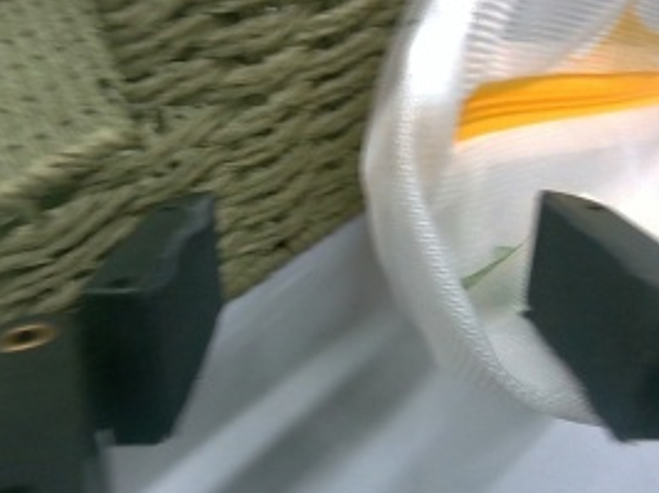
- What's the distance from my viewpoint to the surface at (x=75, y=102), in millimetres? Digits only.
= 98
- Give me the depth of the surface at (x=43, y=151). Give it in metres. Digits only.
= 0.099
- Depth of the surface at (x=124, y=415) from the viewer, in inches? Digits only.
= 3.2
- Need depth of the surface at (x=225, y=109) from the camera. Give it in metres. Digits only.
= 0.122
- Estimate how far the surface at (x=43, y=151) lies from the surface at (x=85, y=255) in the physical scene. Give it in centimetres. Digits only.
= 2.7
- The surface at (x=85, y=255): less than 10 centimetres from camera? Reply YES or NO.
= NO
